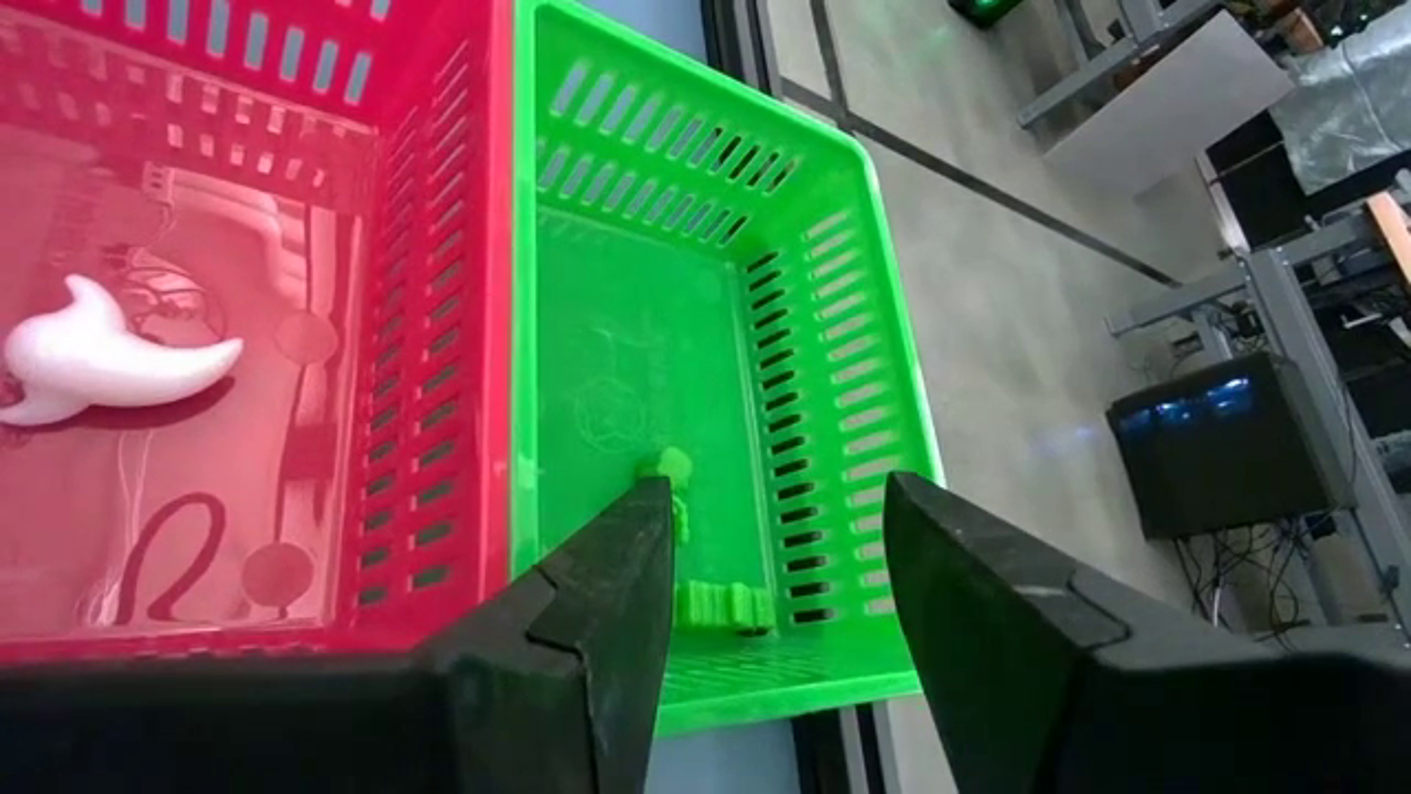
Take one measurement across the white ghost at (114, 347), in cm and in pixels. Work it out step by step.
Actual size ≈ 2.1 cm
Endpoints: (105, 289), (125, 406)
Size in pixels = √((125 - 105)² + (406 - 289)²) = 119 px
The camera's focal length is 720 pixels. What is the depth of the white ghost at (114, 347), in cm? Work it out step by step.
Depth = focal length · actual size / size in pixels = 720 · 2.1 / 119 = 12.7 cm
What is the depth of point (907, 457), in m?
0.187
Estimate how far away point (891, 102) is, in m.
2.249
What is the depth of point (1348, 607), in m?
2.205
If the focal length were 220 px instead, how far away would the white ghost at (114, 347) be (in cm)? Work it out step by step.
Depth = focal length · actual size / size in pixels = 220 · 2.1 / 119 = 3.9 cm
